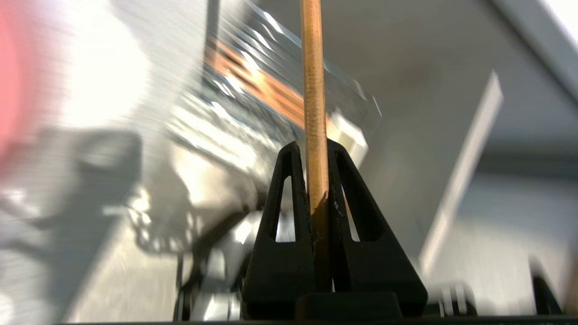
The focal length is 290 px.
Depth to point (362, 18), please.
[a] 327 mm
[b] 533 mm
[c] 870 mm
b
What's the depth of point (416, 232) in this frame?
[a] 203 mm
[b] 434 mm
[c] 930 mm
b
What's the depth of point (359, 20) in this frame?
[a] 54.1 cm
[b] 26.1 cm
a
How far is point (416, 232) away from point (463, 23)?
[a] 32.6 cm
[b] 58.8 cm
a
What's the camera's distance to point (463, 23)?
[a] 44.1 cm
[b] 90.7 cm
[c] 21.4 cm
a
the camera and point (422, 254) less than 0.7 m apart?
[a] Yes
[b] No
a
